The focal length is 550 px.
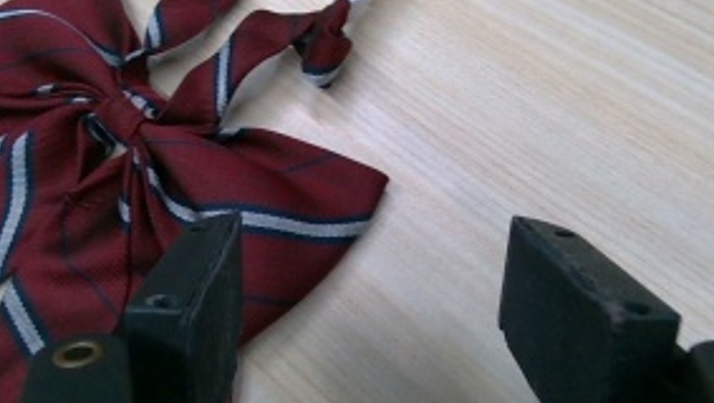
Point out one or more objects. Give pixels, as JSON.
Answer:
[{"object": "striped maroon bow tie", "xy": [76, 187]}]

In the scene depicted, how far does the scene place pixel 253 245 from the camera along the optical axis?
0.416 ft

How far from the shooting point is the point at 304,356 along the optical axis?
0.12 metres

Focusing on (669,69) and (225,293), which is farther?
(669,69)

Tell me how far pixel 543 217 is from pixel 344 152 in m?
0.05

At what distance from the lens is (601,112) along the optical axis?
147 millimetres

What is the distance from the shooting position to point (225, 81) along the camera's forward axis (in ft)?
0.47

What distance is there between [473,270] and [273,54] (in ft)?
0.25

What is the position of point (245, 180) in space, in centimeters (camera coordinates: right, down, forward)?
(-2.7, -0.5, 13.3)

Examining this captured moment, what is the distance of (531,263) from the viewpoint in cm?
9.0

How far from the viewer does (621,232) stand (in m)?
0.14

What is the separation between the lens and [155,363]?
0.217 ft

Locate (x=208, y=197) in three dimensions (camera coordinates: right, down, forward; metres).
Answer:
(-0.036, -0.001, 0.131)

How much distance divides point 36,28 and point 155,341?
0.415 feet

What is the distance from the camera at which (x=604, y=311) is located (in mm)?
71

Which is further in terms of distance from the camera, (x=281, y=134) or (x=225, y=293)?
(x=281, y=134)

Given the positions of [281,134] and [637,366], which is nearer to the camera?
[637,366]
